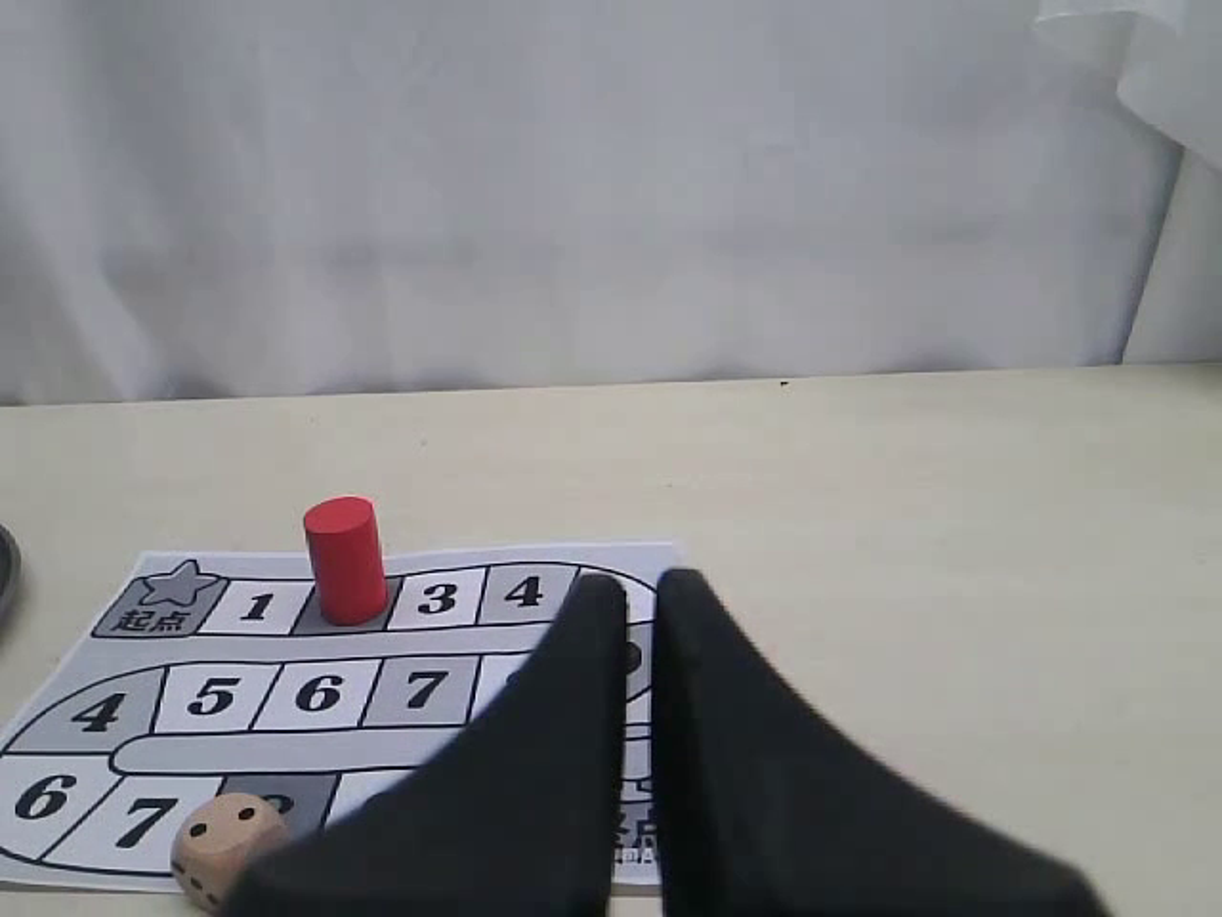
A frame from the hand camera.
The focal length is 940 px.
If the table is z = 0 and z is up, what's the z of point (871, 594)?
About 0.0 cm.
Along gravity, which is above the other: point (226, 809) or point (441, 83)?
Point (441, 83).
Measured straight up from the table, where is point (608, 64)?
About 23.4 cm.
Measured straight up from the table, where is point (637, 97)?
About 21.2 cm.
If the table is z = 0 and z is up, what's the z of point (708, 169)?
About 16.2 cm.
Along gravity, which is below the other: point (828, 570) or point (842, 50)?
Point (828, 570).
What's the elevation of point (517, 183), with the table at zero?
About 15.6 cm.
